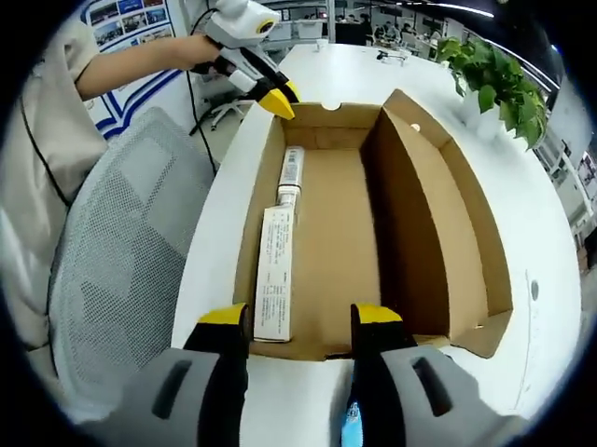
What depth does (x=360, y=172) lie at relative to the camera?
0.920ft

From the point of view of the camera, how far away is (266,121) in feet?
1.255

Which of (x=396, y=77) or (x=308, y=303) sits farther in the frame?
(x=396, y=77)

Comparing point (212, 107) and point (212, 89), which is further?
point (212, 107)

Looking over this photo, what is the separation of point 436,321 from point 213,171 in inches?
14.92

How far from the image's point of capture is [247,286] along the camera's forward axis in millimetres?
144

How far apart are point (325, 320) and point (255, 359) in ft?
0.288

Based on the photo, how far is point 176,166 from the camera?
263 millimetres

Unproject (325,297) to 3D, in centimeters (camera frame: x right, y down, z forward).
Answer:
(2.8, 8.3, 19.7)

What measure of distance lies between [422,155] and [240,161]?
0.284m

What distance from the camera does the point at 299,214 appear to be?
0.822 ft

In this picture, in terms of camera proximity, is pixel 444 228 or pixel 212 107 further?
pixel 212 107

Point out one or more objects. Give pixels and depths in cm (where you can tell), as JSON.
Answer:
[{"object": "grey mesh chair", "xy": [112, 279]}, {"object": "flat white carton", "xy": [273, 275], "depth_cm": 15.1}, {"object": "blue soft pack", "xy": [349, 430]}, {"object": "open cardboard shoe box", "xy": [326, 233], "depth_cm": 23.5}, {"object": "silver tube", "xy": [291, 172], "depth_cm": 25.2}, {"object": "potted plant", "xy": [495, 70]}]

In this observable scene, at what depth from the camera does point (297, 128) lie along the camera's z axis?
0.913 ft

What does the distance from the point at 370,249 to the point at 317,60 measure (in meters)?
0.890

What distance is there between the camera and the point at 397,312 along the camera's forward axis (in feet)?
0.553

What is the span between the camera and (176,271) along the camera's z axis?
0.256 meters

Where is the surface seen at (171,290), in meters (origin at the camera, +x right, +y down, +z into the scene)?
(-0.195, 0.107, 0.239)
